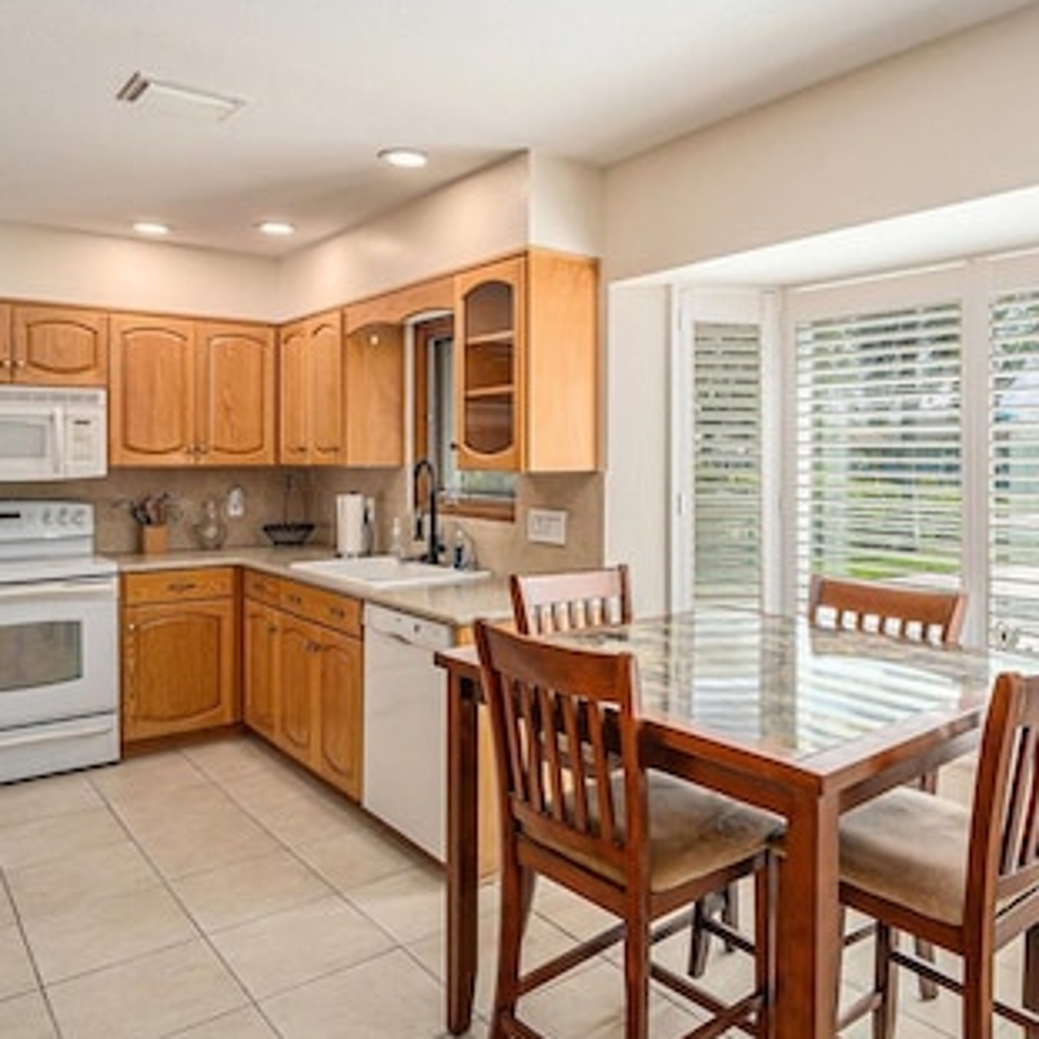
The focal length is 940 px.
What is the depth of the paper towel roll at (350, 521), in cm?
459.8
